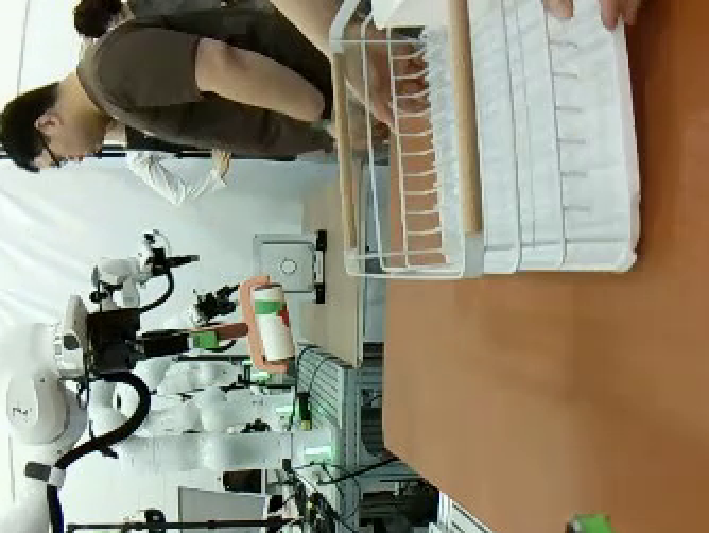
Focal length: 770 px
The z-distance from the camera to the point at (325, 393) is 2.13 metres.
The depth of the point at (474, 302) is 0.96 metres.
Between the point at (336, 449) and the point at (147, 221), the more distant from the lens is the point at (147, 221).
